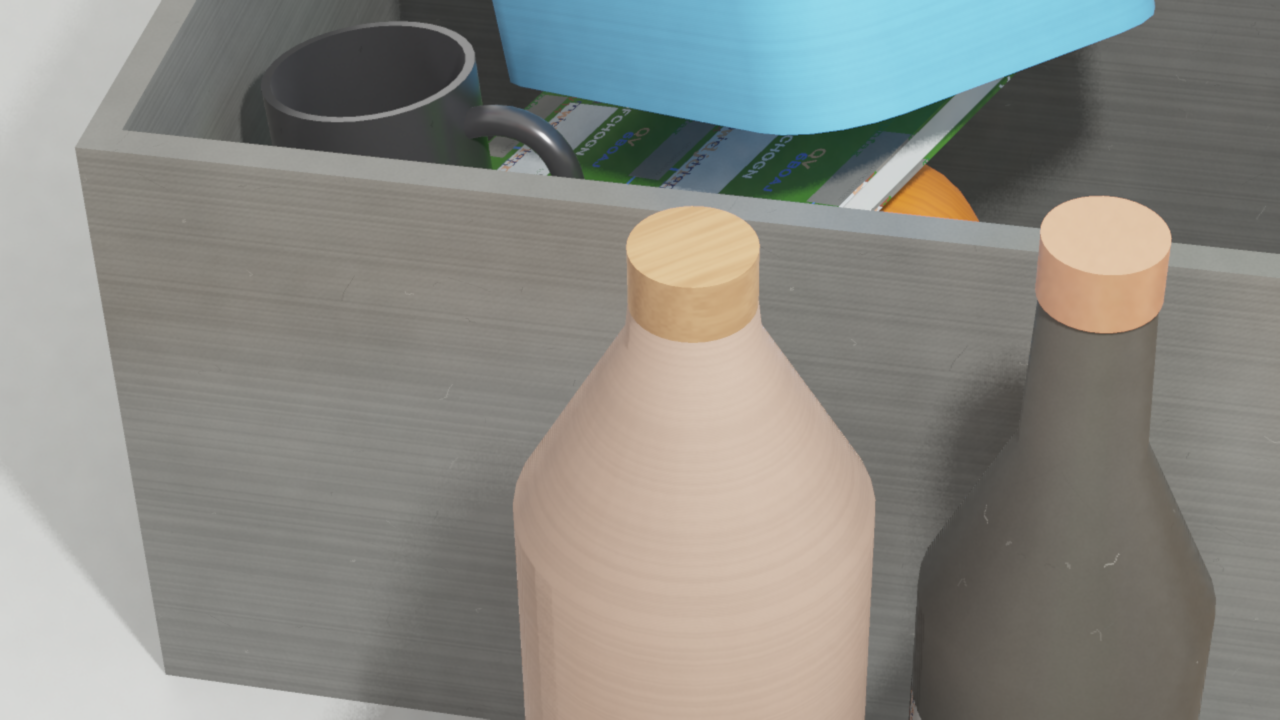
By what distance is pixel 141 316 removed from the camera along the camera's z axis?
0.88 meters

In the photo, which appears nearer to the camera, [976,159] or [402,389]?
[402,389]

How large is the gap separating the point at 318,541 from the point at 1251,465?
0.969 ft

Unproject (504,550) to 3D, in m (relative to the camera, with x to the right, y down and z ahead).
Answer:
(-0.043, 0.060, 0.915)

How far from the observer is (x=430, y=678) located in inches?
37.81

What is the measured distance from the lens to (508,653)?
37.21 inches

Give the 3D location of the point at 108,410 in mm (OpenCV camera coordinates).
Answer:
(-199, 19, 1091)

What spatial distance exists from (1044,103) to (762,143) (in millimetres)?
205

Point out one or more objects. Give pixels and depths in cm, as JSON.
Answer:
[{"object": "bottle", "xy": [1073, 513], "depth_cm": 70.4}]

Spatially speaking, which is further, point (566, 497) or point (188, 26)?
point (188, 26)

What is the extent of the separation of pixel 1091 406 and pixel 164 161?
0.30 m

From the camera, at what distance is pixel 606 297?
0.84 m

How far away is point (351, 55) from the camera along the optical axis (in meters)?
0.96

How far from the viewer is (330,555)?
36.70 inches

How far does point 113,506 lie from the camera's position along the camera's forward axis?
1050 millimetres

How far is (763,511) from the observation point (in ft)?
2.20

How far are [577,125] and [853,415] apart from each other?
0.23m

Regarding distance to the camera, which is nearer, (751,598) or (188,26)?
(751,598)
